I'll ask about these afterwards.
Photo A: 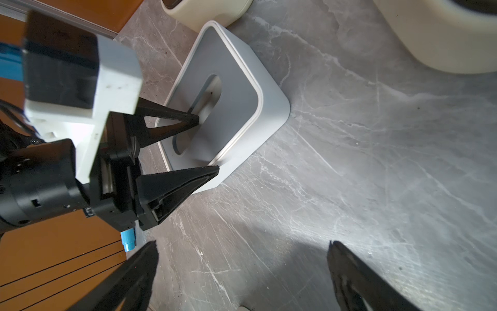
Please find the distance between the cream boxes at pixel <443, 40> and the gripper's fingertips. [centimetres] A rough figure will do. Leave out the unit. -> 15
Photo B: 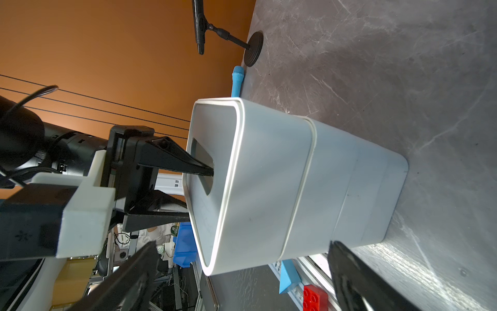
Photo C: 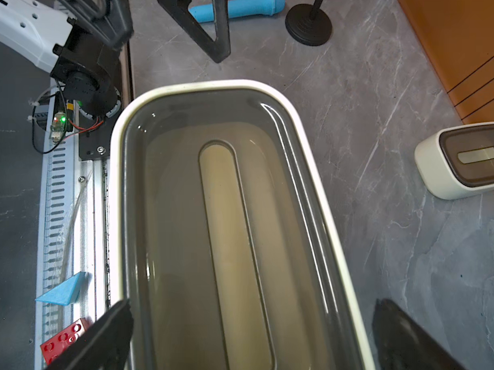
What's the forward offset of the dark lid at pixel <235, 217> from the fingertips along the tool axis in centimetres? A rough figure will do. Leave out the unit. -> 6
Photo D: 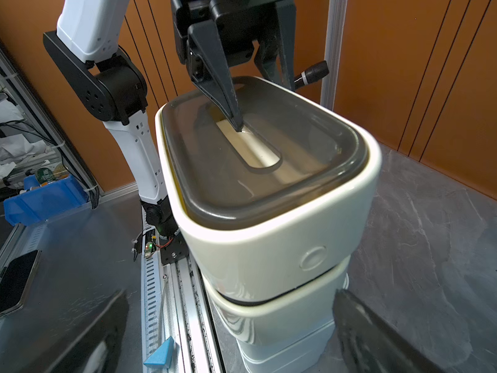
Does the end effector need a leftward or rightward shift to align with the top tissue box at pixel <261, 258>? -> right
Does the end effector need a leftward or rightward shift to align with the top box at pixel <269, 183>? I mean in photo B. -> right
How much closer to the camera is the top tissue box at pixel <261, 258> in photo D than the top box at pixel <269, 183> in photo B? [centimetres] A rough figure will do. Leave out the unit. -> 3
